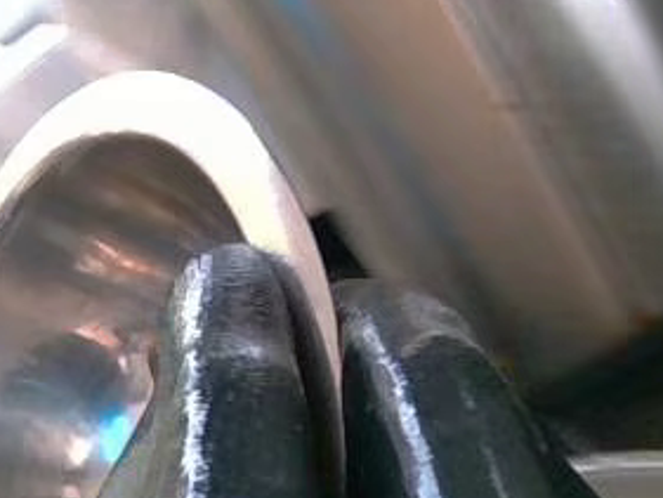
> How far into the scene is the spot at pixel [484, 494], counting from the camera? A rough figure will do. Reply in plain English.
It's 0.06 m away.
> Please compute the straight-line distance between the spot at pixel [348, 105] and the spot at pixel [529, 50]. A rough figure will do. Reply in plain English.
Around 0.04 m.
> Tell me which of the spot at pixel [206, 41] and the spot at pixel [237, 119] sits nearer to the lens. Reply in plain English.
The spot at pixel [237, 119], it seems.
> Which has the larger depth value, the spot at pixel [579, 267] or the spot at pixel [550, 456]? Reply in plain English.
The spot at pixel [579, 267] is deeper.
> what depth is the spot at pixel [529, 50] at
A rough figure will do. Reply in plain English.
Maybe 0.24 m.
